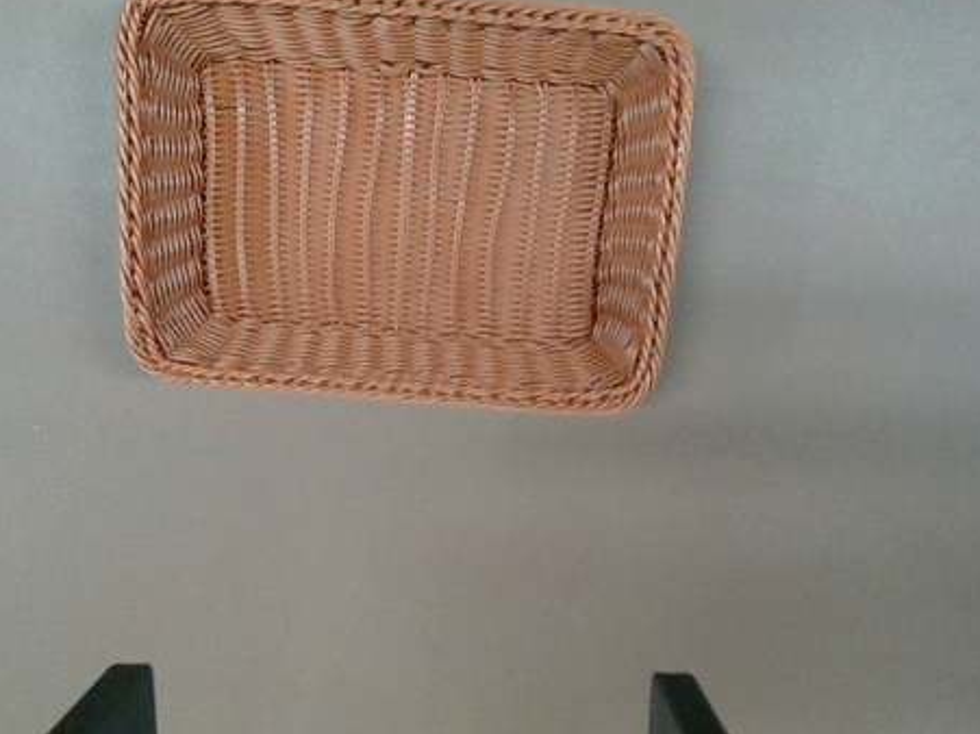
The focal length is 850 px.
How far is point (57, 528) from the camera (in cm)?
63.2
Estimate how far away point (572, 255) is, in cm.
58.0
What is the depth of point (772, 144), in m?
0.571
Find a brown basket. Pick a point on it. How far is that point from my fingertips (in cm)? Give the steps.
Where the fingertips would meet: at (403, 718), depth ≈ 16.4 cm
Brown basket: at (394, 194), depth ≈ 57.0 cm
Ahead = object depth - fingertip depth = 57.0 - 16.4 = 40.6 cm
Right of the fingertips ≈ -3.2 cm
Down from the fingertips ≈ -20.2 cm
Distance = √(ahead² + right² + down²) = √(40.6² + (-3.2)² + (-20.2)²) = 45.5 cm
